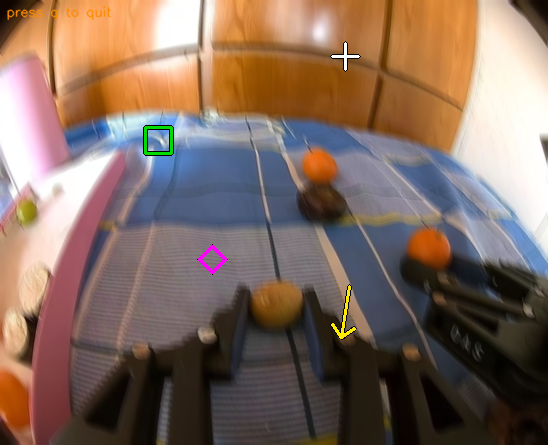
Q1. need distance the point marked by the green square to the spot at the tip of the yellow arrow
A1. Best guess: 364 millimeters.

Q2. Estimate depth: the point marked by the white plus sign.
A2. About 344 millimeters.

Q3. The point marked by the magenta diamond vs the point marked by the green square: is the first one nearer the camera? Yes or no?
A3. yes

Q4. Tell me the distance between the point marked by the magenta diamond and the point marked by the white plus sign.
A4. Somewhere around 468 millimeters.

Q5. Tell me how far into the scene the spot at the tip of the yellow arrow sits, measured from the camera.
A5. The depth is 72 millimeters.

